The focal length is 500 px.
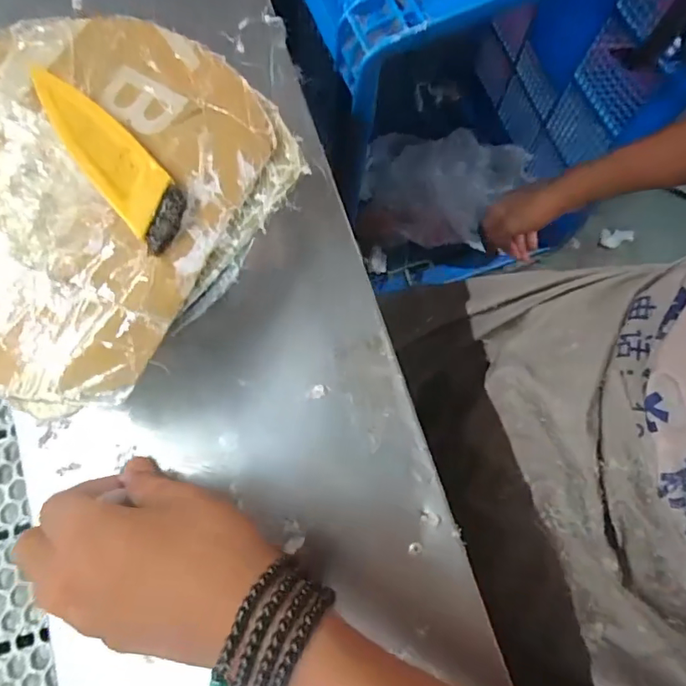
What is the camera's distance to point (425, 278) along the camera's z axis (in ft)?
3.69

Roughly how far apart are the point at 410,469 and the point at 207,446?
0.416 feet

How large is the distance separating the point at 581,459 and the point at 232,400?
0.25 metres

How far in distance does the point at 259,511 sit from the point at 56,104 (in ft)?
0.86

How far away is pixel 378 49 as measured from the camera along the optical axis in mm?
379

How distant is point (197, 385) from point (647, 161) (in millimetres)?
453

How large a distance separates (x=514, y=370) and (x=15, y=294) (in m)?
0.35

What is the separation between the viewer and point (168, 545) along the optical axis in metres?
0.23

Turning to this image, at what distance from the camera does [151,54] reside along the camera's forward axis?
0.30 meters

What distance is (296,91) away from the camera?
372 mm

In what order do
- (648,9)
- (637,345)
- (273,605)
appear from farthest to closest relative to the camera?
(648,9)
(637,345)
(273,605)

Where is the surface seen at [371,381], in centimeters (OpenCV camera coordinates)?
(1.8, 2.5, 32.0)

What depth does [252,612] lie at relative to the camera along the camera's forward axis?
0.21 meters

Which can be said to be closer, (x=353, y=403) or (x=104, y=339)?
(x=104, y=339)

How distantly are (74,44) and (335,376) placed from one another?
0.25 meters

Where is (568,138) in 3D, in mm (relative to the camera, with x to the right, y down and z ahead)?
(427, -387, 955)

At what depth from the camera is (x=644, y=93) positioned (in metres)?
0.76

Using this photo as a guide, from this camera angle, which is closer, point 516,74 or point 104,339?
point 104,339

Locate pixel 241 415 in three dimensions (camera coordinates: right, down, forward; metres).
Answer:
(-0.064, 0.046, 0.319)

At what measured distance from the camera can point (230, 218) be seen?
0.27 meters

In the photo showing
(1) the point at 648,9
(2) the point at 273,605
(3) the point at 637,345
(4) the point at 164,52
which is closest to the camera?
(2) the point at 273,605

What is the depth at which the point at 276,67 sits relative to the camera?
0.38m

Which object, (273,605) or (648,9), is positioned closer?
(273,605)
